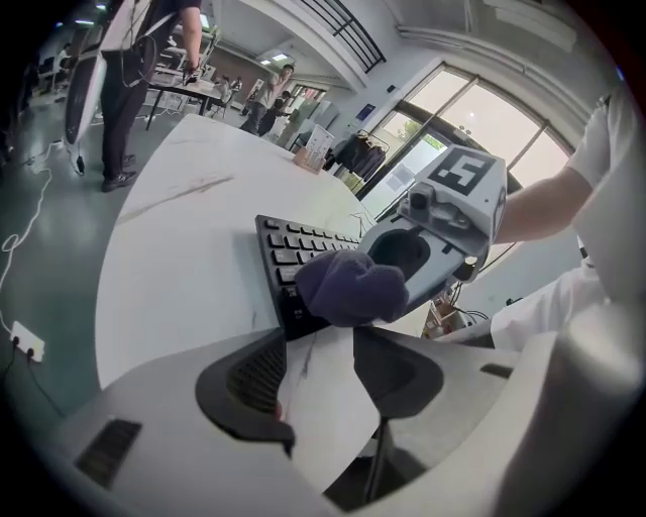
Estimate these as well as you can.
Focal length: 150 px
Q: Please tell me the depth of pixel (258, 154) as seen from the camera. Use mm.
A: 314mm
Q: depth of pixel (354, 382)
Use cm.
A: 12.4cm
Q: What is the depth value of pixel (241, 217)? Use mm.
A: 167mm
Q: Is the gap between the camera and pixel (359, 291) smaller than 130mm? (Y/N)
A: Y
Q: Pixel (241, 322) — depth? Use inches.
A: 4.0in
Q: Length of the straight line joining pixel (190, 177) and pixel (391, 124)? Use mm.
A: 4070mm
